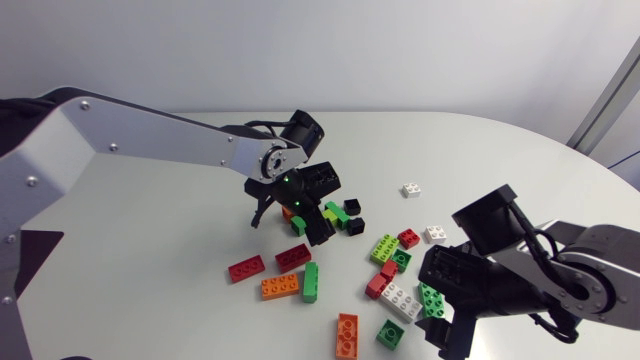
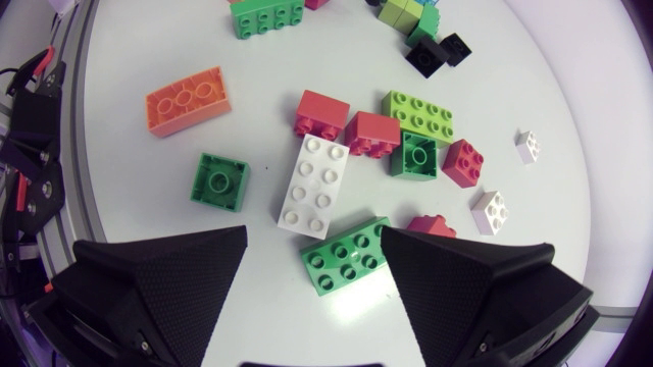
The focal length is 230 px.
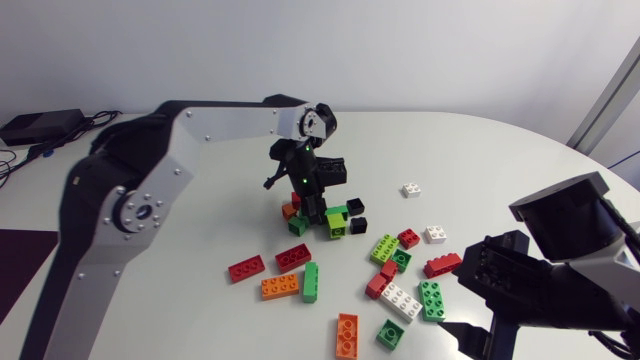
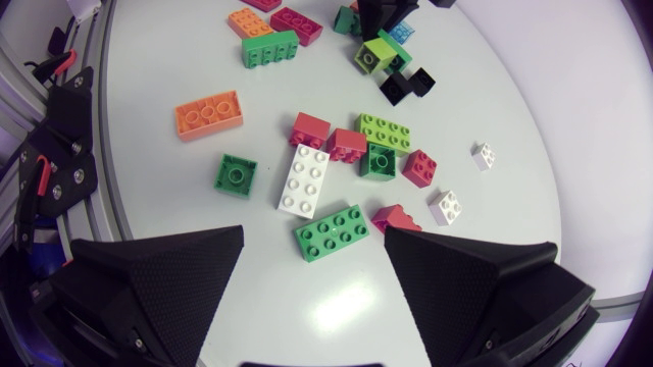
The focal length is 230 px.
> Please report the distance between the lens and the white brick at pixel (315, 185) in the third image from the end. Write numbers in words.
Six inches
